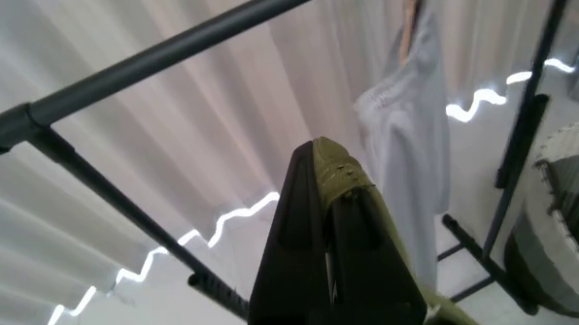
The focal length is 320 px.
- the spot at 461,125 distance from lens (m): 1.537
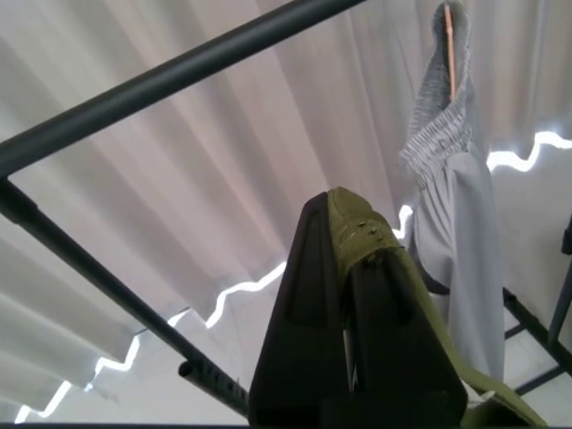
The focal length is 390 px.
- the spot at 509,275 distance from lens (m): 1.219
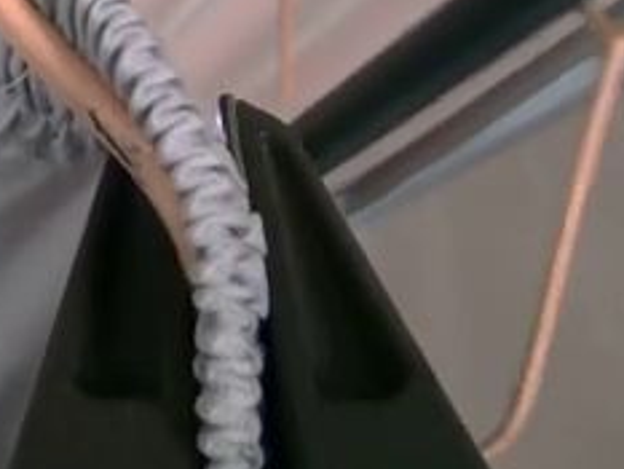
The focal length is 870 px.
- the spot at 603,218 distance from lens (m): 1.262
